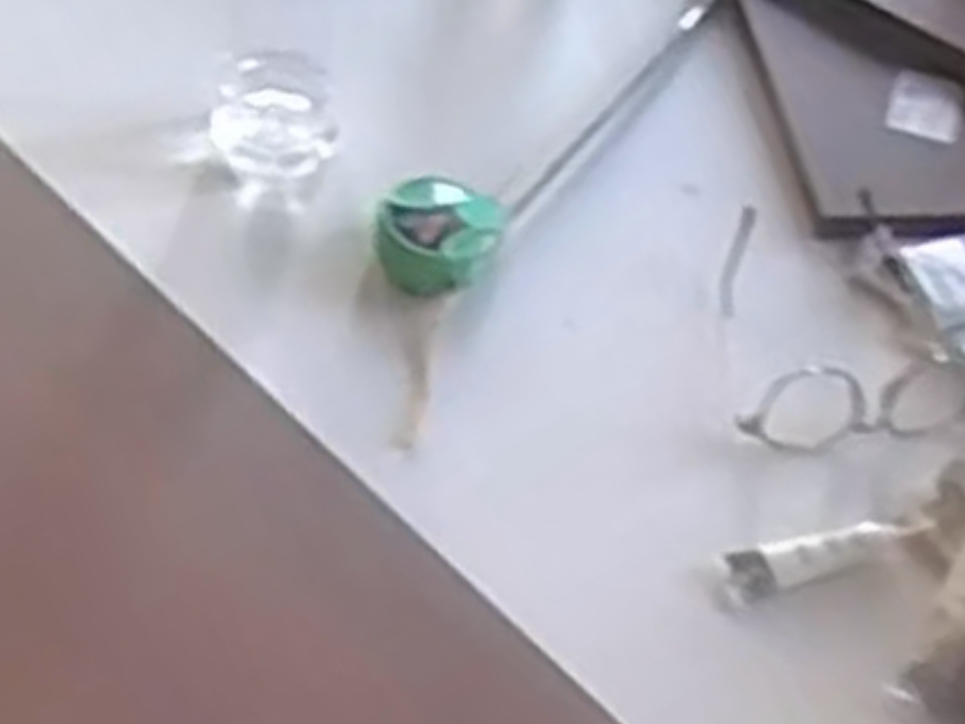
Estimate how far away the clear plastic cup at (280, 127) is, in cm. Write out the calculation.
Edge pixels: (272, 51), (272, 187)
Actual span ≈ 7.6 cm
Span in the image = 187 - 51 = 136 px
Focal length ≈ 1650 px
Distance from the camera = focal length · actual span / span in the image = 1650 · 7.6 / 136 = 92.2 cm
